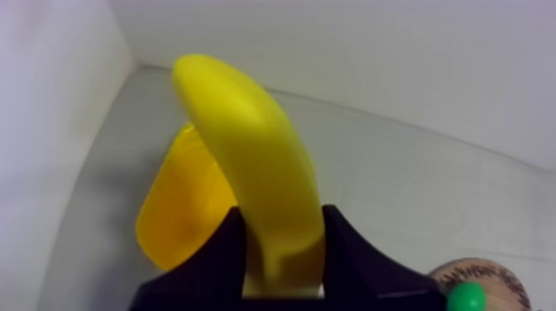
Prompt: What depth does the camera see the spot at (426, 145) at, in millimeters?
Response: 551 mm

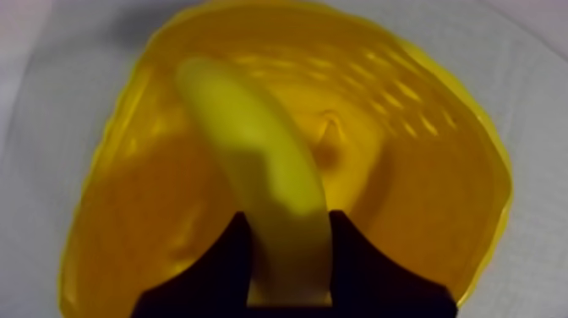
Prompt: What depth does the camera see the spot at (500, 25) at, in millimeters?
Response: 220 mm

